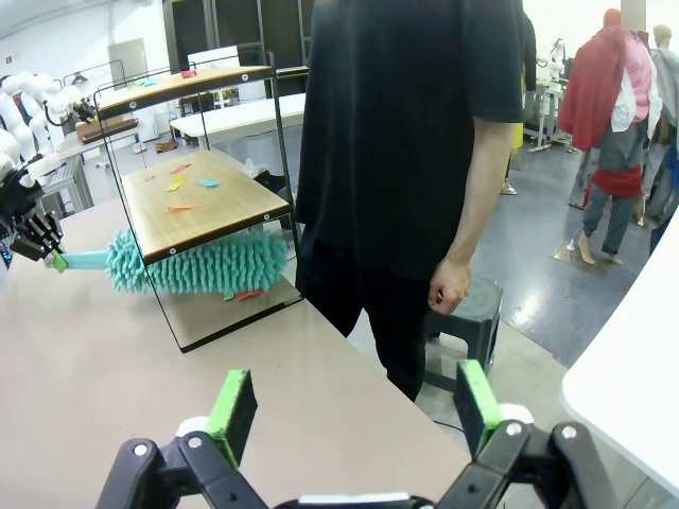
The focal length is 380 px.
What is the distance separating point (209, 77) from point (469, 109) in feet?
1.205

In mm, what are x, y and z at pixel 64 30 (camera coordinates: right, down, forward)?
(-4129, -3520, 3813)

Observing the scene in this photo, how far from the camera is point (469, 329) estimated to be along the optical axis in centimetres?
119.0

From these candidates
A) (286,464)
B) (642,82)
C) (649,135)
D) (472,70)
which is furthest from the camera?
(649,135)

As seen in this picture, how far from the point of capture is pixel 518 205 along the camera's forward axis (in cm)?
275.7

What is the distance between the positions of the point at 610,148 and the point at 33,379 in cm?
247.2

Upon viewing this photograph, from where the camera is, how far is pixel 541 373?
1422 millimetres

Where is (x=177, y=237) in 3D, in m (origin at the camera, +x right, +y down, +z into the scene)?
(-0.203, -0.036, 0.448)

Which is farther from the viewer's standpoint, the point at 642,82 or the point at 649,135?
the point at 649,135

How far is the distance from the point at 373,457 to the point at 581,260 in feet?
7.478

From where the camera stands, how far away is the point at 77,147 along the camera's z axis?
1.918 metres

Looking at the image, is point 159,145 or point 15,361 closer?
point 15,361

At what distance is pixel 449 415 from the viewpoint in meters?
1.282

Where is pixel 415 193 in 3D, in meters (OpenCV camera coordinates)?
(0.122, -0.117, 0.606)

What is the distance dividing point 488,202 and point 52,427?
2.375 ft

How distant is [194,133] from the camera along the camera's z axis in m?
1.691

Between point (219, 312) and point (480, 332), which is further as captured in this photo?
point (480, 332)

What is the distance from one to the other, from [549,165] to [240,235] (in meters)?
3.878

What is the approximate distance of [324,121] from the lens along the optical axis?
671 millimetres

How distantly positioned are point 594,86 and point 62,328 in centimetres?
234.1

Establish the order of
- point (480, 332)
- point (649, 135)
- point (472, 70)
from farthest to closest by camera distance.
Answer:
1. point (649, 135)
2. point (480, 332)
3. point (472, 70)

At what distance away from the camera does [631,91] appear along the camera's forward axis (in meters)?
1.412

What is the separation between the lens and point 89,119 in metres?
1.987
